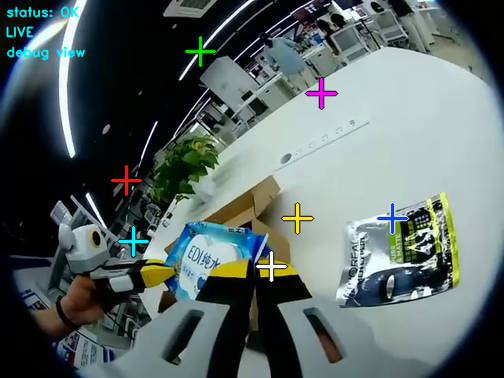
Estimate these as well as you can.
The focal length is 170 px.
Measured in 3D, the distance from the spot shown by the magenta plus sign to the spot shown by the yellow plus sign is 58.6 cm.
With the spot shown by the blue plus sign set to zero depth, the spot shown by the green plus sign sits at 265.1 cm.
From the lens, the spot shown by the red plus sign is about 504.8 cm away.
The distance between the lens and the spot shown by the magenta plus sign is 58.9 cm.
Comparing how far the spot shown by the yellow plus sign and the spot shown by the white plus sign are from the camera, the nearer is the spot shown by the white plus sign.
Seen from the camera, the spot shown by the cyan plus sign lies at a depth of 446.7 cm.
